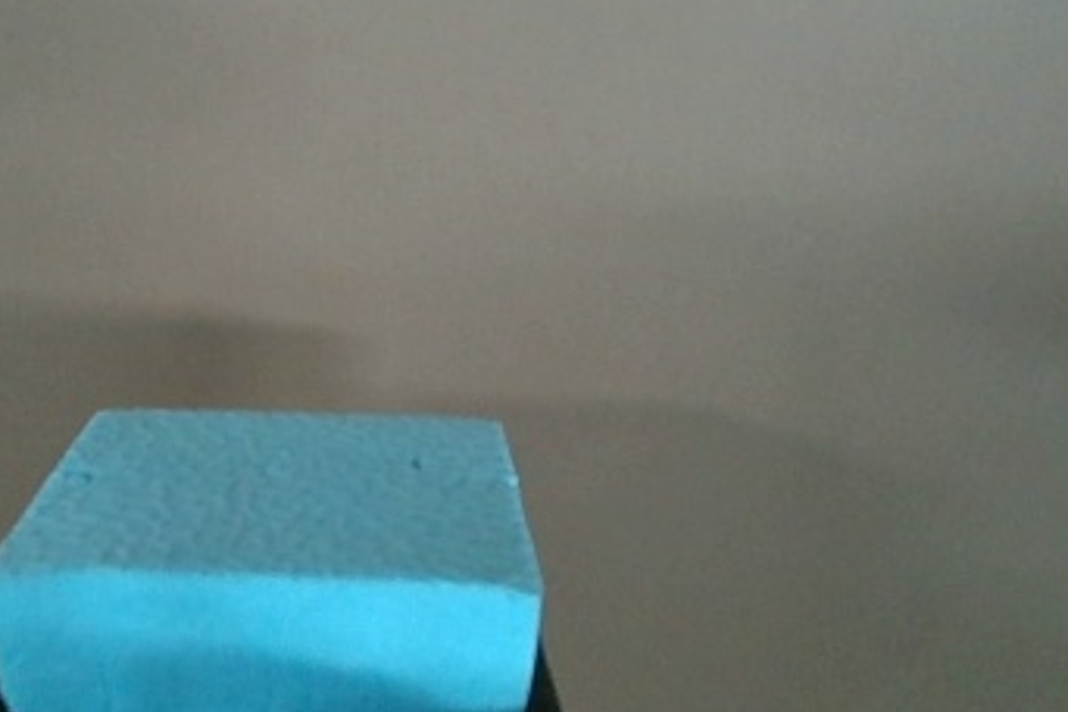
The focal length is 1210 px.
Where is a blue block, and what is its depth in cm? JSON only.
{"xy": [267, 619], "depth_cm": 11.8}
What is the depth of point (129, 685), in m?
0.12
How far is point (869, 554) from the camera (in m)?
0.25
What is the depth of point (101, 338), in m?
0.24
